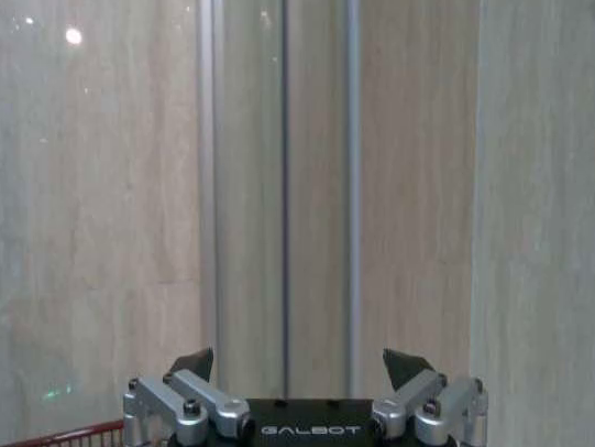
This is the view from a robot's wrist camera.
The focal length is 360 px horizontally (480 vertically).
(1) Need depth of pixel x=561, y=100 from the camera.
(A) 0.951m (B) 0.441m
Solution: (A) 0.951m
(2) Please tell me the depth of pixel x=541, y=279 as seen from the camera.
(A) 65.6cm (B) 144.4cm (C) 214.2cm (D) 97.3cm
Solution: (D) 97.3cm
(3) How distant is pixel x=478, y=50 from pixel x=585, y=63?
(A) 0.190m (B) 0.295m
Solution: (B) 0.295m
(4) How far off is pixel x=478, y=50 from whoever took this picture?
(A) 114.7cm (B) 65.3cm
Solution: (A) 114.7cm
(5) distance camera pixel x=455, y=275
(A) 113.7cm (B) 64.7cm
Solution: (A) 113.7cm
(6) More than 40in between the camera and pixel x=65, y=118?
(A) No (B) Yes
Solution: (A) No
